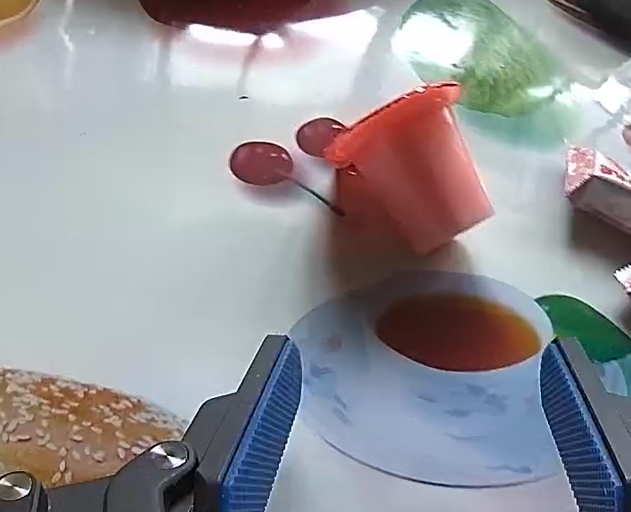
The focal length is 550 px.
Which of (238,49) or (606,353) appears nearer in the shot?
(606,353)

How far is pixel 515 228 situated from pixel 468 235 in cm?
2.0

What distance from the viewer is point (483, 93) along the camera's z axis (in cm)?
21.3

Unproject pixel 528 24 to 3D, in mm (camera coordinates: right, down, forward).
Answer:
(108, -121, 251)

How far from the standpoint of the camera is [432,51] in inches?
8.73

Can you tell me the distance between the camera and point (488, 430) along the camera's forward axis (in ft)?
0.47

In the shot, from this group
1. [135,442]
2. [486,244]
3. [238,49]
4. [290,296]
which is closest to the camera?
[135,442]

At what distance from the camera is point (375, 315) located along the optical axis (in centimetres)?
15.7

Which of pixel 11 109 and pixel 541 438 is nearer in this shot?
pixel 541 438

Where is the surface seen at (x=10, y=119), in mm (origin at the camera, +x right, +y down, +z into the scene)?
(-108, -43, 165)

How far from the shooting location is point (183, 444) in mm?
86

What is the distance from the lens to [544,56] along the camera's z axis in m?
0.24

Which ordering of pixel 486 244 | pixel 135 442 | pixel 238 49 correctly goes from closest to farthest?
pixel 135 442, pixel 486 244, pixel 238 49

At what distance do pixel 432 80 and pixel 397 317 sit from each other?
107 mm

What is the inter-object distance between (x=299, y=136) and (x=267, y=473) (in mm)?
120

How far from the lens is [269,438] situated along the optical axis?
9.9 centimetres

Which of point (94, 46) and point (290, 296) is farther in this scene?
point (94, 46)

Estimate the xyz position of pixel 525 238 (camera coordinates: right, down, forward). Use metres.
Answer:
(0.072, -0.006, 0.180)

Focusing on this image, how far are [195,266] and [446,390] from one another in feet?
0.26

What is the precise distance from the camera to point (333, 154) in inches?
6.04

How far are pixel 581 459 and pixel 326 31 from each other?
0.19 m

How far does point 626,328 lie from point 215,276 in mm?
138

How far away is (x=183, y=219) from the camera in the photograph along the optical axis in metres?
0.16
